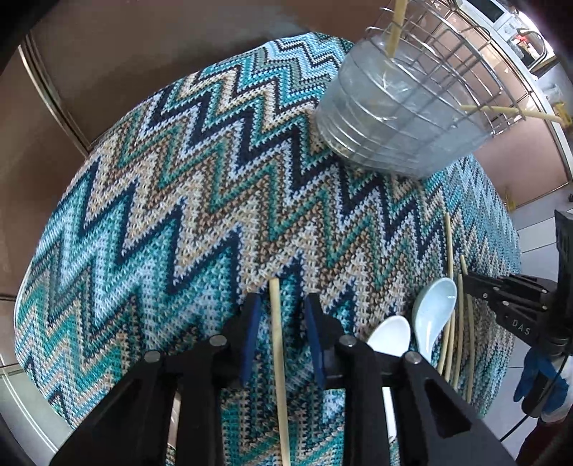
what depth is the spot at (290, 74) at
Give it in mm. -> Looks like 175 mm.
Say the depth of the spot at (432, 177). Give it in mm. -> Around 194 mm.
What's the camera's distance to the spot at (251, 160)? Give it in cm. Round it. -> It's 14 cm away.
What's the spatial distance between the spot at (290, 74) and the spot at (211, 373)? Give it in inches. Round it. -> Just about 10 in.
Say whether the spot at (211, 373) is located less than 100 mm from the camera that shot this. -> yes
